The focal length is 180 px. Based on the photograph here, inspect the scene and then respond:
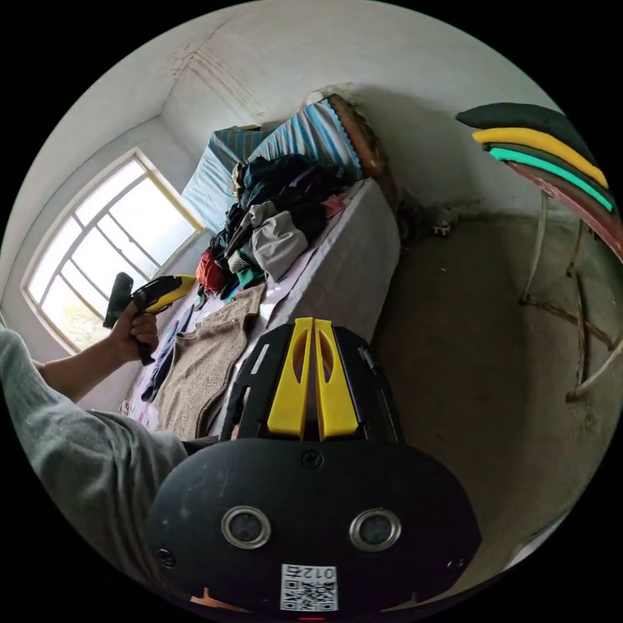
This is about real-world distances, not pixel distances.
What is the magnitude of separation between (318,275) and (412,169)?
1.893 meters

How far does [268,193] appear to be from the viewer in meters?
1.160

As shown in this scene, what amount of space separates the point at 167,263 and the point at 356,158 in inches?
118.43

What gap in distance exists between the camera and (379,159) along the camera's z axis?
106.1 centimetres

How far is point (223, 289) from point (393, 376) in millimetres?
1254

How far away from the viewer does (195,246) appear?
2.518m

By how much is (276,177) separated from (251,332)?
4.093 feet

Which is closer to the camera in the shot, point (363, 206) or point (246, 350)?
point (246, 350)

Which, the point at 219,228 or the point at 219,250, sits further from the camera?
the point at 219,228

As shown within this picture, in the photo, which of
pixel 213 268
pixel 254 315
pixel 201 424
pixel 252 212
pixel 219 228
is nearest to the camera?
pixel 201 424

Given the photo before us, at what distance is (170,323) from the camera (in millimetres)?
2062

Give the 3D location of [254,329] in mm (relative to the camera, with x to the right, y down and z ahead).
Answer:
(-204, 41, 628)

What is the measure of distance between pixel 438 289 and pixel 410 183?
1.280m

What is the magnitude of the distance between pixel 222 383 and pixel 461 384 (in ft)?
3.931

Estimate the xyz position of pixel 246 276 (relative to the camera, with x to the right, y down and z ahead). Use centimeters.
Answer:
(-36.1, -22.5, 94.8)

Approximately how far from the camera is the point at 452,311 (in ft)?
3.553

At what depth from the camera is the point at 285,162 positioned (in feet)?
3.615

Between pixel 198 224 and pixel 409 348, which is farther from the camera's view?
pixel 198 224

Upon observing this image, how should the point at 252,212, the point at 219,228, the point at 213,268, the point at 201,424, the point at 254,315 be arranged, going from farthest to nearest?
1. the point at 219,228
2. the point at 213,268
3. the point at 252,212
4. the point at 254,315
5. the point at 201,424

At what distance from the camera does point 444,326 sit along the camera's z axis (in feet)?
3.477

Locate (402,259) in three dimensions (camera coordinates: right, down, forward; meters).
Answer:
(0.892, -0.571, 1.625)

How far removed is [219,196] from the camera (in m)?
1.747

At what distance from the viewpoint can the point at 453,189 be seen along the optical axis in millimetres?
1312
